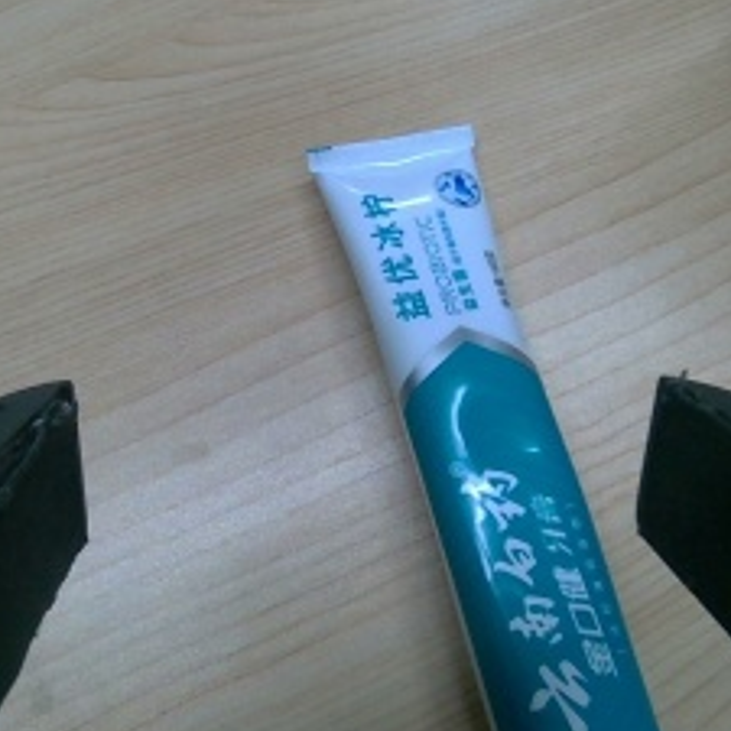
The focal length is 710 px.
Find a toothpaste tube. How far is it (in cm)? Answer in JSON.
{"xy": [570, 709], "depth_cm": 13.4}
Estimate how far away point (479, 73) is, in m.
0.206
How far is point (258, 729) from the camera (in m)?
0.159
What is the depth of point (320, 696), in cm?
16.0
